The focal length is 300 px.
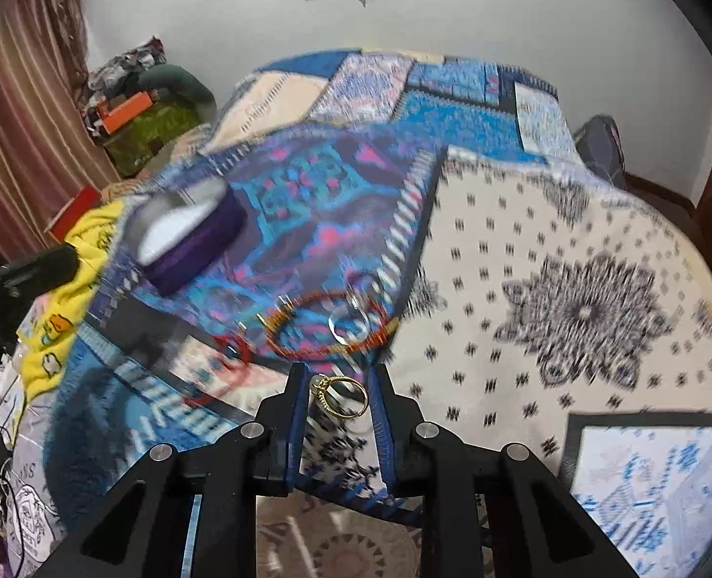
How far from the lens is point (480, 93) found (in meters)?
0.480

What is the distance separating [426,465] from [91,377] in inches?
8.67

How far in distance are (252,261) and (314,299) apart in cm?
5.6

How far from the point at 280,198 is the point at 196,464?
207mm

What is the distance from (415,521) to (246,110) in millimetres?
678

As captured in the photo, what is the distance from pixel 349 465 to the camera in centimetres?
11.6

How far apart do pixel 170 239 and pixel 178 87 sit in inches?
64.09

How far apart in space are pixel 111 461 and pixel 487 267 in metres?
0.258

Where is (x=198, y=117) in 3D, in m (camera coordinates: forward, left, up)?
(1.425, 0.935, 1.061)

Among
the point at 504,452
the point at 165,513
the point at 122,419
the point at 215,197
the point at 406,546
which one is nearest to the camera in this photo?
the point at 165,513

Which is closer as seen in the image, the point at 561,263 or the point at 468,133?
the point at 561,263

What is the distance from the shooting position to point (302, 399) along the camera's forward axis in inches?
3.68

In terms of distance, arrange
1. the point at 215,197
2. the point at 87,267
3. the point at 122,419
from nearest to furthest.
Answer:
the point at 122,419
the point at 215,197
the point at 87,267

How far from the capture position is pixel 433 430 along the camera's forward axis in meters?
0.078

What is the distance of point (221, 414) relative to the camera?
0.435 feet

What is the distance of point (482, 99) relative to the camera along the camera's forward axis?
0.475 metres

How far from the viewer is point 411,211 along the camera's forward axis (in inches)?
7.88

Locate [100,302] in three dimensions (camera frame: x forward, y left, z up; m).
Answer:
(0.203, 0.235, -0.010)

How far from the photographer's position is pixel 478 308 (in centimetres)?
16.6

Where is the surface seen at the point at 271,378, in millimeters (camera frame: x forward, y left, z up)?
(146, 43, -46)

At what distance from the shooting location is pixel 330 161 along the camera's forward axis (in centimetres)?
23.9

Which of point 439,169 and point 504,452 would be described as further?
point 439,169

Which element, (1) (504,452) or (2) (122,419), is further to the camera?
(2) (122,419)
